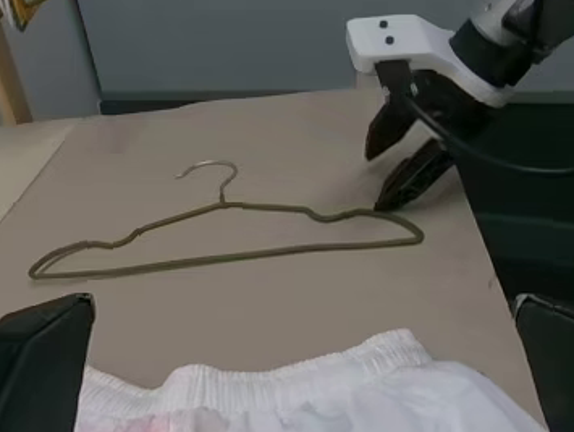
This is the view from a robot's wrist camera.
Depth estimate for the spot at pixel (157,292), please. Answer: 41.5 cm
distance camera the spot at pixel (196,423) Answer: 29.0 cm
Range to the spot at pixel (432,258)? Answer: 41.7 cm
